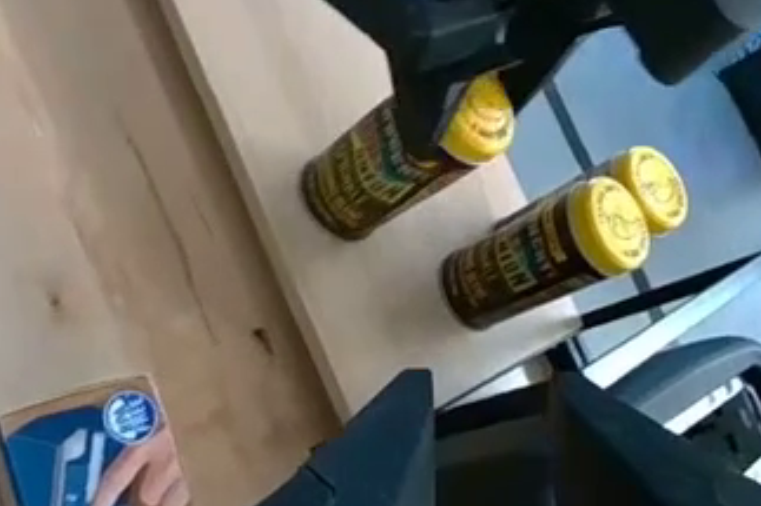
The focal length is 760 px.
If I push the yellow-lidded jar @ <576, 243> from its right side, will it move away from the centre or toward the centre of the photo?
toward the centre
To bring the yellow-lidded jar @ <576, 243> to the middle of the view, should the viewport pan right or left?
right
